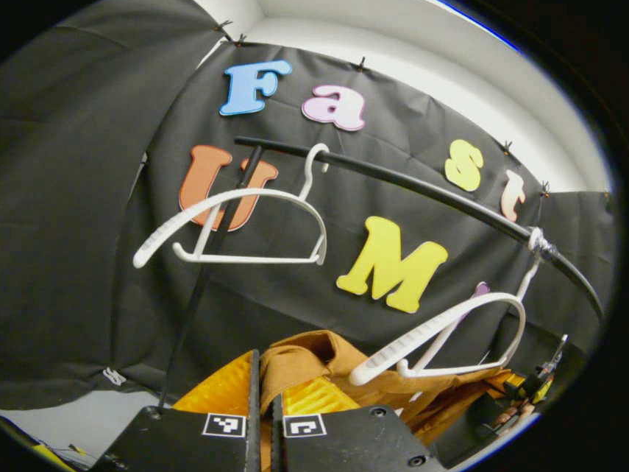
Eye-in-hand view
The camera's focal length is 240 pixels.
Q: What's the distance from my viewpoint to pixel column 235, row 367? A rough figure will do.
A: Depth: 4 inches.
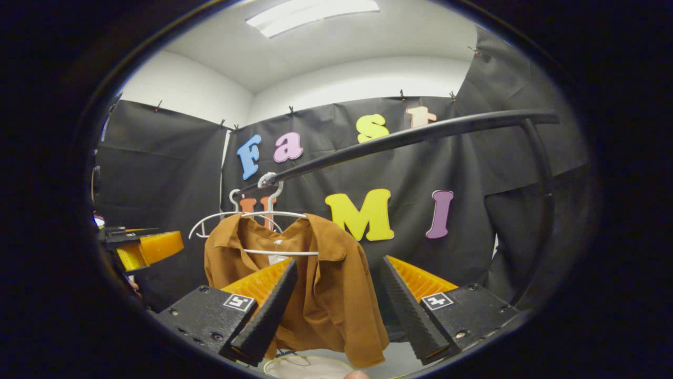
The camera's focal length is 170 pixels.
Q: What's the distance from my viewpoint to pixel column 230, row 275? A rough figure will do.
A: Depth: 11 inches.
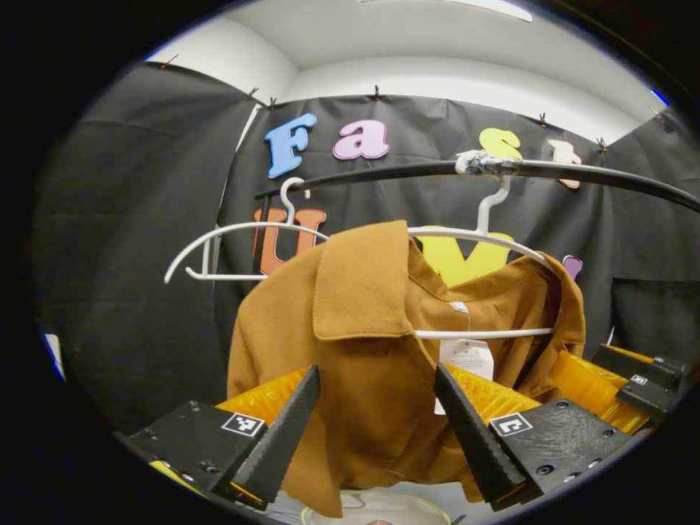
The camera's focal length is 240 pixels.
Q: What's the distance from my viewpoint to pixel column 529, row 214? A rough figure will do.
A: Depth: 25 inches.
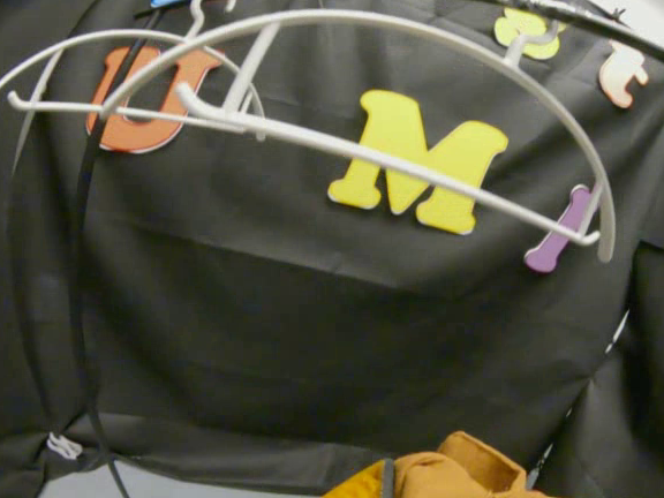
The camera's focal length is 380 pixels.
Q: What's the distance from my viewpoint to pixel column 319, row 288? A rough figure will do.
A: Depth: 31 inches.
